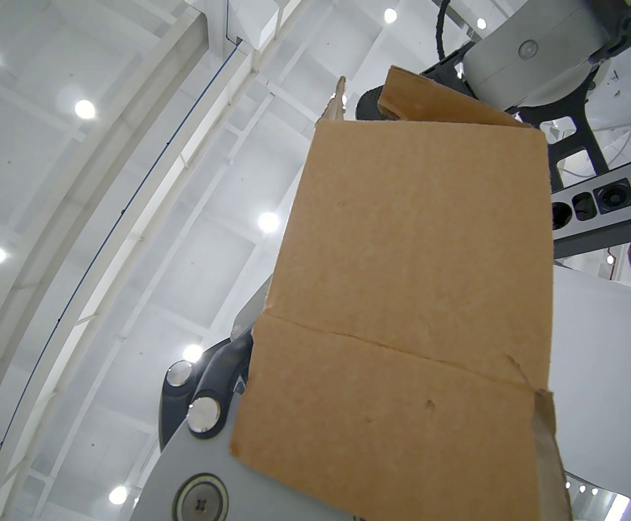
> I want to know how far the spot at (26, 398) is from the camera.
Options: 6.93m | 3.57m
3.57m
